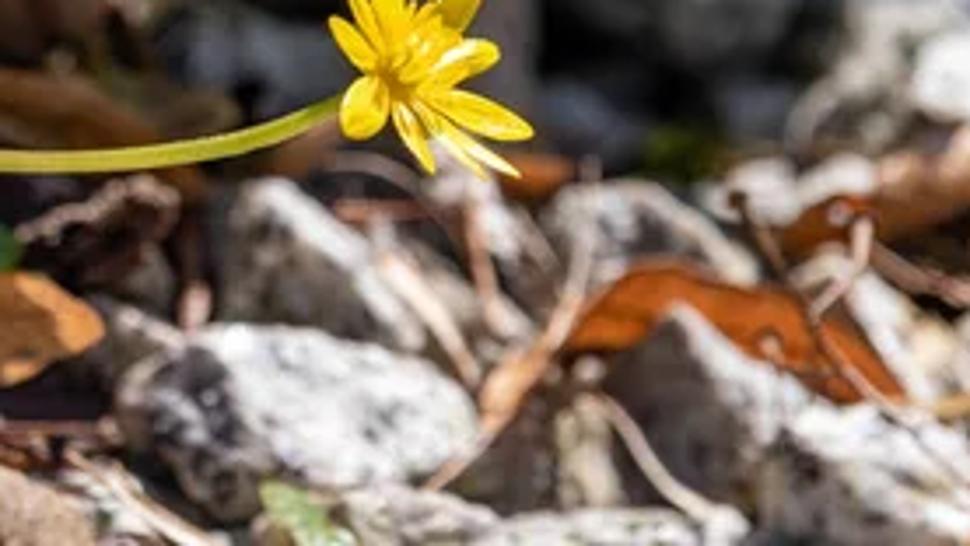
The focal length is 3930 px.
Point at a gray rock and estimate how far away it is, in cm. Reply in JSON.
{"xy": [288, 414], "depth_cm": 41.1}
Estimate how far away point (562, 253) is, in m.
0.471
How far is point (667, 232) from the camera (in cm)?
47.0
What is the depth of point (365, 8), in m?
0.351
